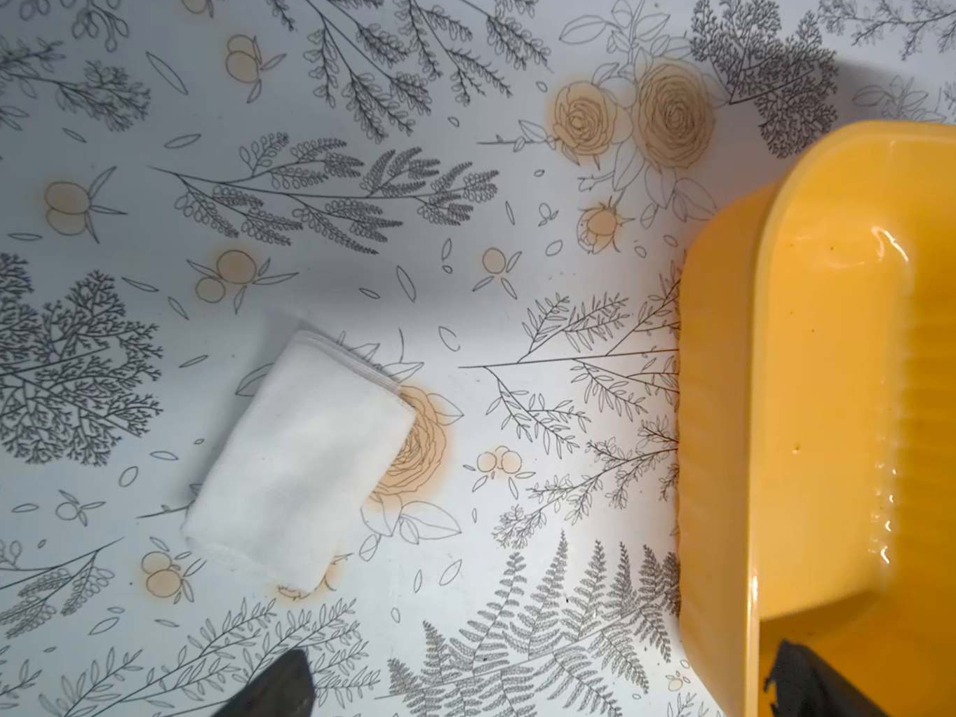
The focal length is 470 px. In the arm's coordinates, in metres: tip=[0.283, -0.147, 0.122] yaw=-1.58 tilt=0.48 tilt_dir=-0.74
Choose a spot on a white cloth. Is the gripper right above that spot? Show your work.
White cloth: at (297, 470)
Spot straight below the gripper: (453, 500)
Gap right in the image ~ -0.055 m
Gap up in the image ~ 0.019 m
Image right, in the arm's axes = (cos(yaw), sin(yaw)) = (cos(-1.58), sin(-1.58)) = (-0.009, -1.000)
Image up, in the arm's axes = (-sin(yaw), cos(yaw)) = (1.000, -0.009)
Move = gap right * image right + gap up * image up = -0.055 * (-0.009, -1.000) + 0.019 * (1.000, -0.009) = (0.019, 0.055) m
Target = tip + move = (0.283, -0.147) + (0.019, 0.055) = (0.302, -0.092) m
Length of the move = sqrt(0.019**2 + 0.055**2) = 0.058 m
Lined up (within 0.02 m)? 0.058 >= 0.02, so no
